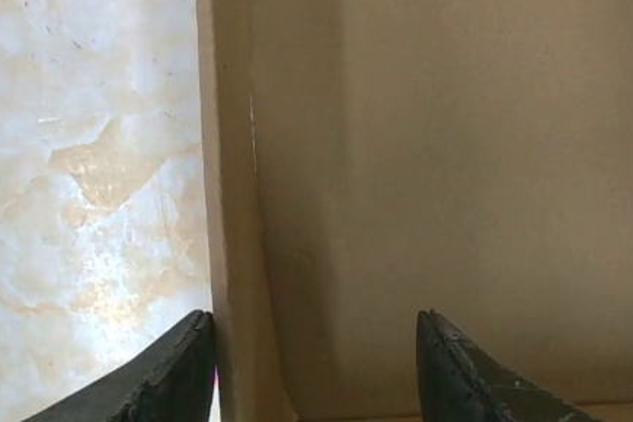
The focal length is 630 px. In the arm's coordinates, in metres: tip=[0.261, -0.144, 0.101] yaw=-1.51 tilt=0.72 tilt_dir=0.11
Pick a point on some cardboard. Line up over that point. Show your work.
Cardboard: pixel (563, 102)
Spot straight below the gripper: (323, 273)
Offset right in the image ~ 0.080 m
Offset up in the image ~ 0.058 m
Image right, in the arm's axes = (cos(yaw), sin(yaw)) = (cos(-1.51), sin(-1.51)) = (0.061, -0.998)
Image up, in the arm's axes = (-sin(yaw), cos(yaw)) = (0.998, 0.061)
Move = offset right * image right + offset up * image up = 0.080 * (0.061, -0.998) + 0.058 * (0.998, 0.061) = (0.063, -0.076) m
Goal = tip + move = (0.261, -0.144) + (0.063, -0.076) = (0.324, -0.220) m
Length of the move = sqrt(0.063**2 + (-0.076)**2) = 0.099 m
Lined up before the move (within 0.02 m)? 0.099 >= 0.02, so no
